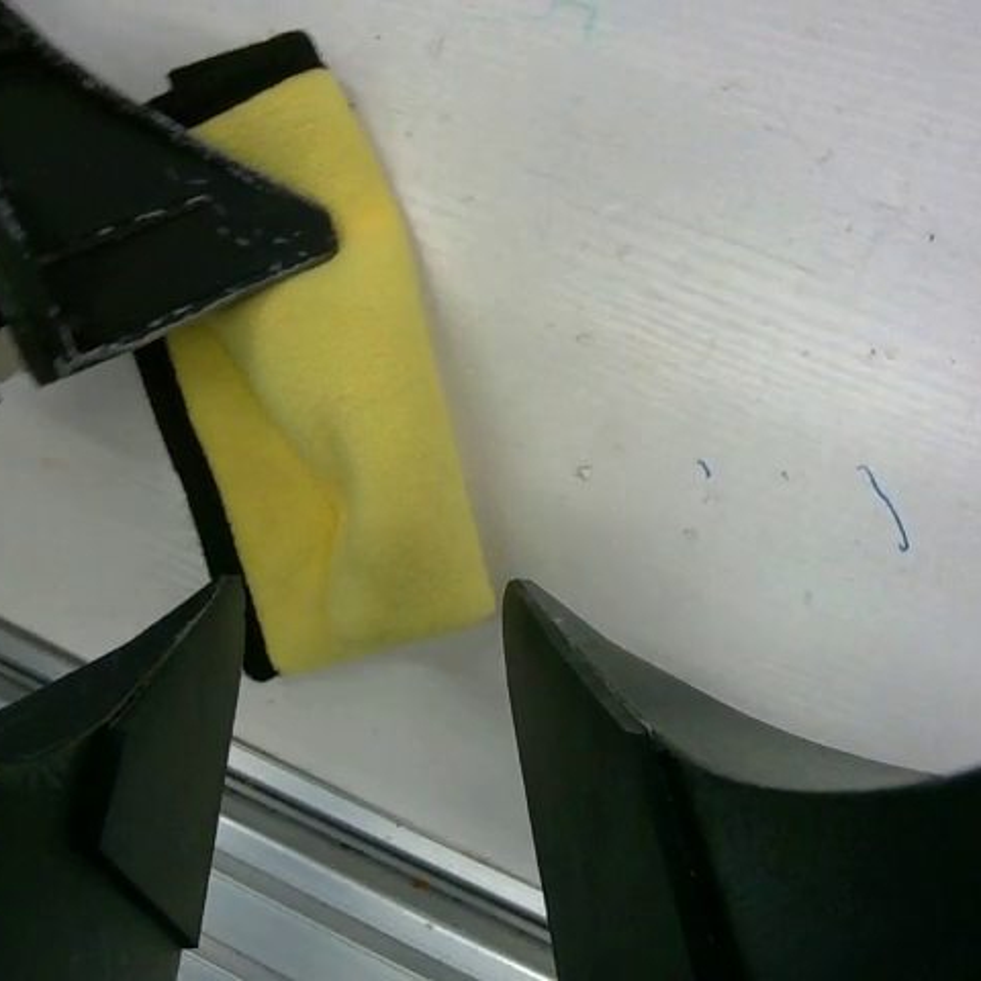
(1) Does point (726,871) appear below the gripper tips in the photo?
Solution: yes
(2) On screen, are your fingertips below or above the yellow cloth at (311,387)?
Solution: below
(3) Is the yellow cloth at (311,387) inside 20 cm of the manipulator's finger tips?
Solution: yes
